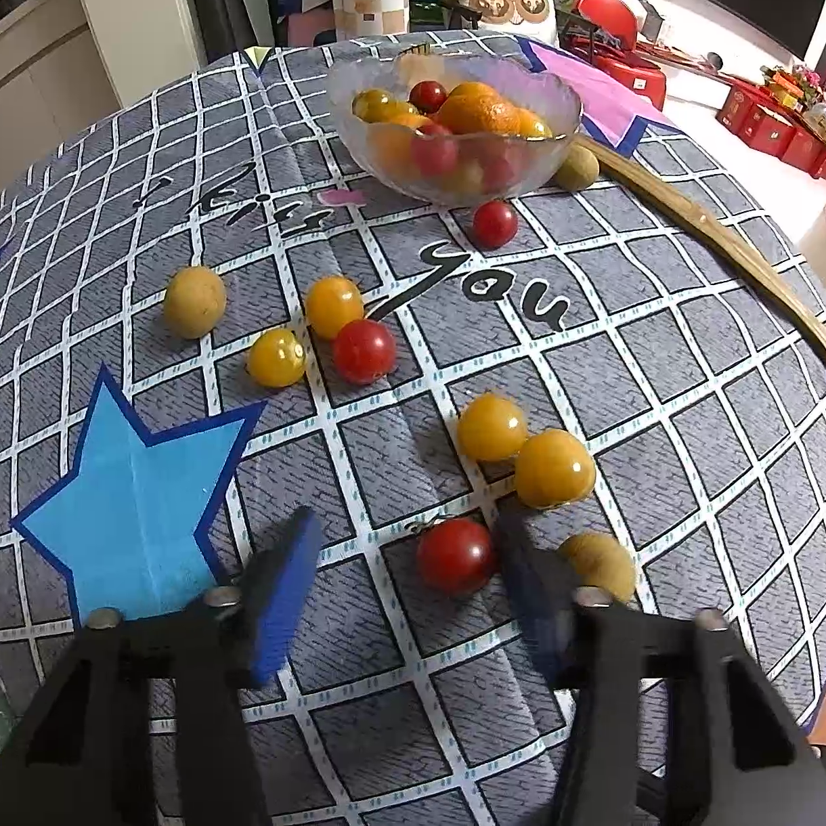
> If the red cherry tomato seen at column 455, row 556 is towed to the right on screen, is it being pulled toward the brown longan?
Yes
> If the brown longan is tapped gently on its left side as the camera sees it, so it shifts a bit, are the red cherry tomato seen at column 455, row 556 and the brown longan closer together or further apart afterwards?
Further apart
